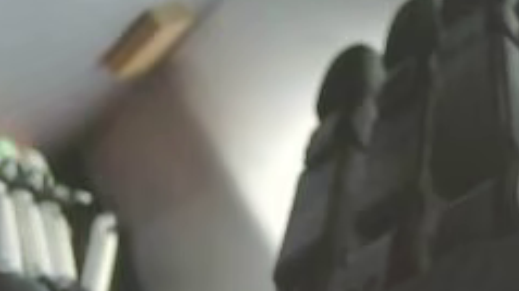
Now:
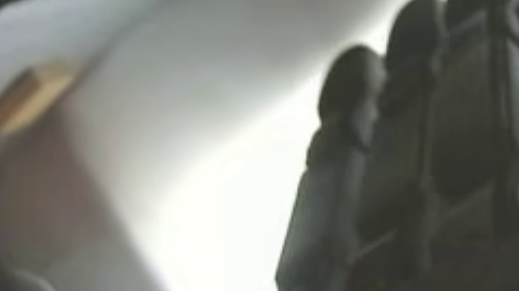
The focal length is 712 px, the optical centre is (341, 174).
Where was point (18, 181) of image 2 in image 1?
[130, 129]
